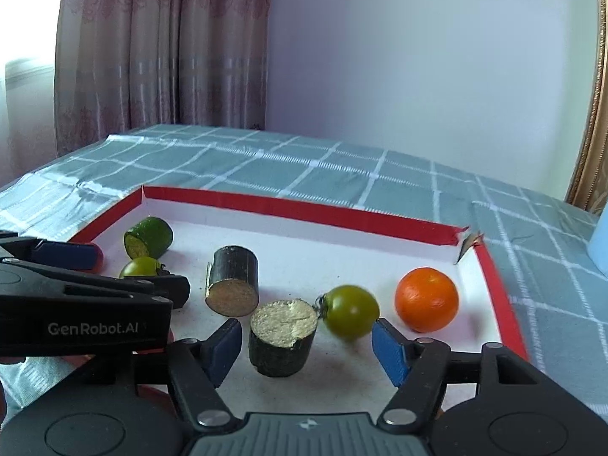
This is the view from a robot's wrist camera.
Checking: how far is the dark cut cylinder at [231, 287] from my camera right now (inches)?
roughly 7.2 in
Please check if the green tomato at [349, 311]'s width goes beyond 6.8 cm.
no
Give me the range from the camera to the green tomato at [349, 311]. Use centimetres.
roughly 17.3 cm
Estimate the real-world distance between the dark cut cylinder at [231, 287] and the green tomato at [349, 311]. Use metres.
roughly 0.069 m
